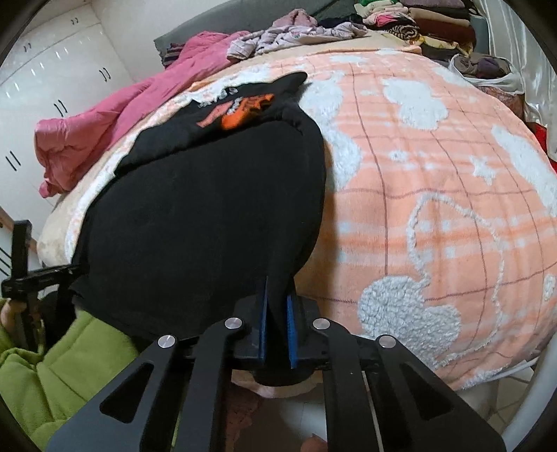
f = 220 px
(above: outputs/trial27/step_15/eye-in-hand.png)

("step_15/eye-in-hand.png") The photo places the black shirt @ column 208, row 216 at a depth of 18.5 centimeters.
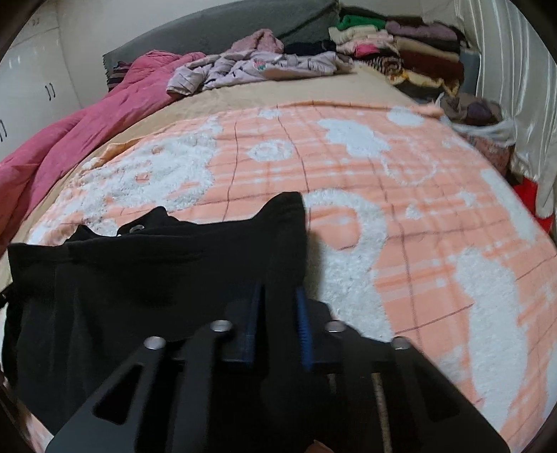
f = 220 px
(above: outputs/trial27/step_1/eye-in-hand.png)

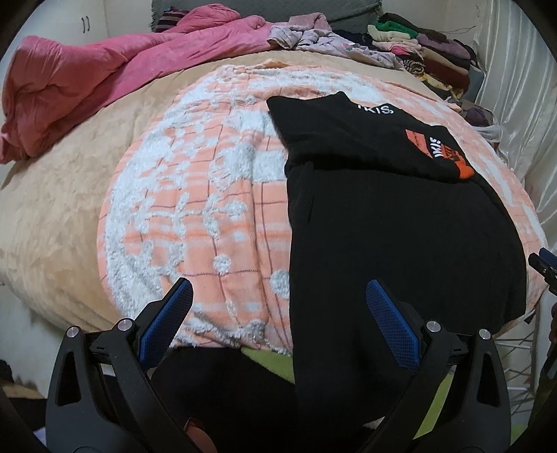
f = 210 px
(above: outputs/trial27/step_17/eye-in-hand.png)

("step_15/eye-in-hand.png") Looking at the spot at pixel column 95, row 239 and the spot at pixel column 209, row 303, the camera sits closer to the spot at pixel column 209, row 303.
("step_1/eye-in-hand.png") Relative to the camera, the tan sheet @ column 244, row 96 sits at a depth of 52.5 centimeters.
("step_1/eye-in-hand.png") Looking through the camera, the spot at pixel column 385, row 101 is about 42.2 centimeters away.
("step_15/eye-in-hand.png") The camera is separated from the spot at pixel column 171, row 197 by 21.8 centimeters.
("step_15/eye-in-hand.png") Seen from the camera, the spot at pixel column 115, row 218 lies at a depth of 23.9 centimeters.
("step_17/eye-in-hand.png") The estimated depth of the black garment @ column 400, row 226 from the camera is 19.6 centimeters.
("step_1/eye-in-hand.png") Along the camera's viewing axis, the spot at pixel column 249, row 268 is 14.4 centimeters out.
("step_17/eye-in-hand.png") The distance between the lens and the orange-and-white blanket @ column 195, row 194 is 21.0 centimeters.
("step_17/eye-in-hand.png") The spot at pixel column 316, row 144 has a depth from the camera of 23.3 centimeters.
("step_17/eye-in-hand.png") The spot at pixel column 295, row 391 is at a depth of 12.6 centimeters.
